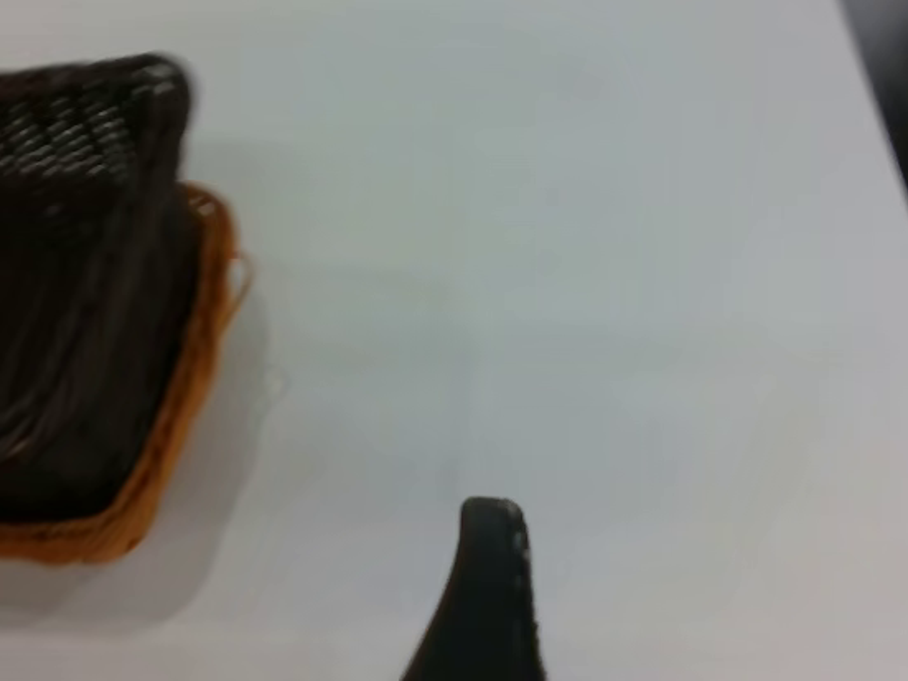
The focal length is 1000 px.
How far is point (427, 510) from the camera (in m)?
0.480
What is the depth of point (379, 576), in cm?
46.5
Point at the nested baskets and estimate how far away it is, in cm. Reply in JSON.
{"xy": [38, 304], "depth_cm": 53.1}
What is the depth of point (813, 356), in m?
0.522
